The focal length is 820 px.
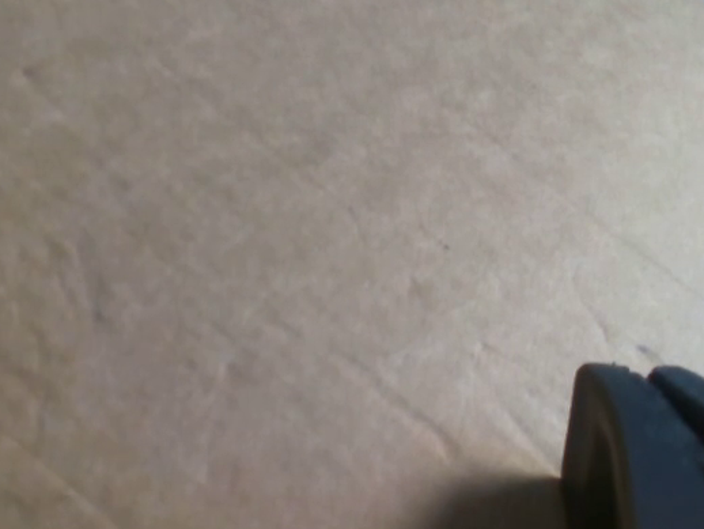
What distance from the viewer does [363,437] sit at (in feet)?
0.64

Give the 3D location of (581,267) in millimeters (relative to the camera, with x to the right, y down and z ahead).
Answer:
(70, 1, 254)

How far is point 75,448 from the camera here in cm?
17.1

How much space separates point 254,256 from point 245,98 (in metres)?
0.06

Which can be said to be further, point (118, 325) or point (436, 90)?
point (436, 90)

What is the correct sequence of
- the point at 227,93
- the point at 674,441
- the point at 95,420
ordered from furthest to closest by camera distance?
the point at 227,93 > the point at 95,420 > the point at 674,441

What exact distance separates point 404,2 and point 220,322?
6.53 inches

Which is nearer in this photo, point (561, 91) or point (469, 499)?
point (469, 499)

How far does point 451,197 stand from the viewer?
255mm

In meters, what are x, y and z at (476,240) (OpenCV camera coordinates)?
(0.037, -0.007, 0.247)

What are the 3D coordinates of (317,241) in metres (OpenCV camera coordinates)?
(-0.010, -0.006, 0.227)

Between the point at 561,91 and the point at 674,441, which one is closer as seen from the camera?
the point at 674,441

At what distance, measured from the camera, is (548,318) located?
0.24 meters

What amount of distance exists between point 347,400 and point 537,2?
8.41 inches

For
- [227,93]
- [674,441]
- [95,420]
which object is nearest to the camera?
[674,441]

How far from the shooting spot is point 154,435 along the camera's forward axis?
0.18 m

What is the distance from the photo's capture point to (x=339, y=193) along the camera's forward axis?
24.1cm

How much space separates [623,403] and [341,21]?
0.22 metres

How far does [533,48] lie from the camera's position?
32.0 centimetres

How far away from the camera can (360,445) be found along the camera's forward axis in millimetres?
193

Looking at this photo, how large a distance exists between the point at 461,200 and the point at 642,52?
0.14 meters

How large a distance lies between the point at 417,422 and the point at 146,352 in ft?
0.22

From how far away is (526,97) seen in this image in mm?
300
